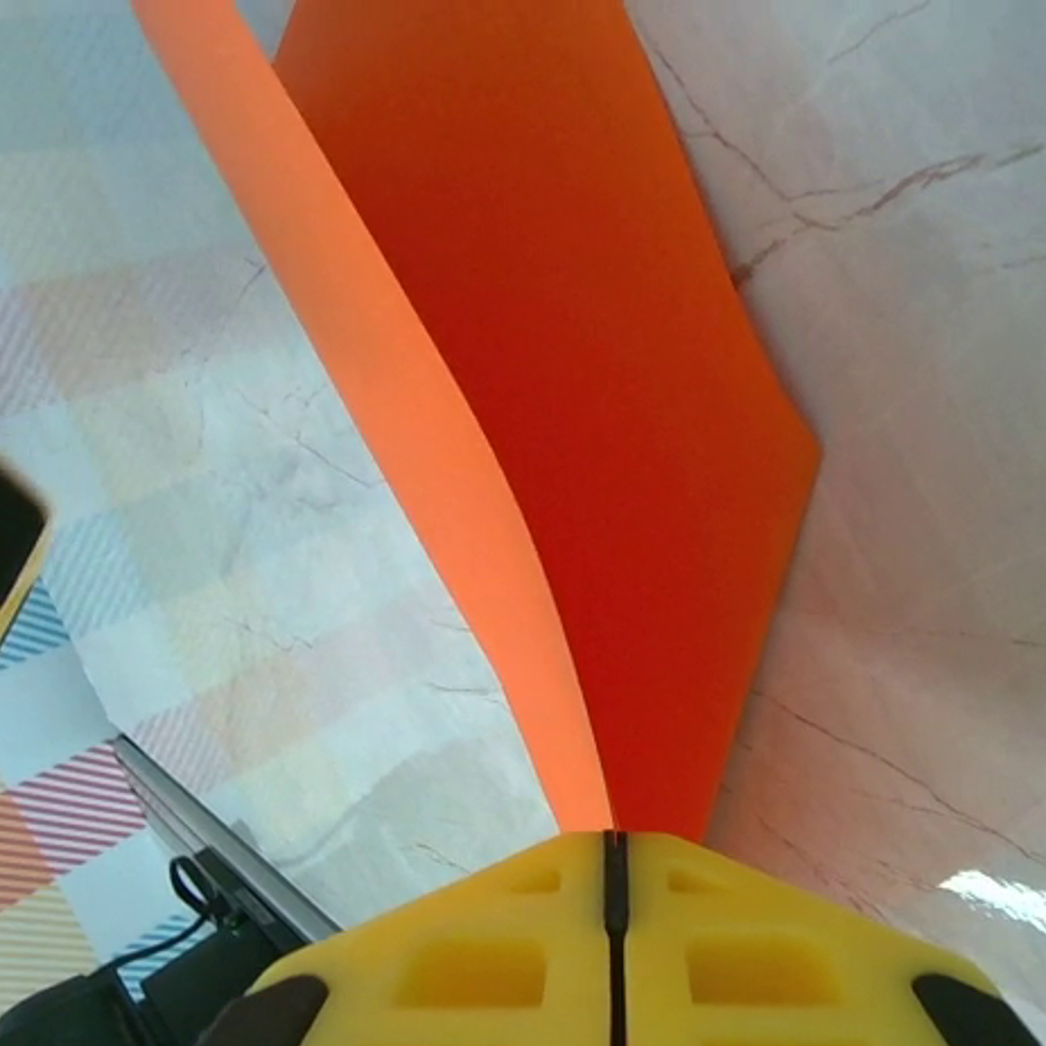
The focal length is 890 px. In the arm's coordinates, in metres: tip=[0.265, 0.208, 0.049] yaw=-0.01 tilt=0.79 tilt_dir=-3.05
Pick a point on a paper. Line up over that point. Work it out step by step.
Paper: at (570, 407)
Spot straight below the gripper: (832, 699)
Gap right in the image: about -0.018 m
Gap up in the image: about 0.045 m
Image right, in the arm's axes = (cos(yaw), sin(yaw)) = (cos(-0.01), sin(-0.01)) = (1.000, -0.010)
Image up, in the arm's axes = (-sin(yaw), cos(yaw)) = (0.010, 1.000)
Move = gap right * image right + gap up * image up = -0.018 * (1.000, -0.010) + 0.045 * (0.010, 1.000) = (-0.018, 0.045) m
Target = tip + move = (0.265, 0.208) + (-0.018, 0.045) = (0.247, 0.253) m
Distance to move = sqrt((-0.018)^2 + 0.045^2) = 0.048 m
Lined up already (within 0.02 m)? 0.048 >= 0.02, so no
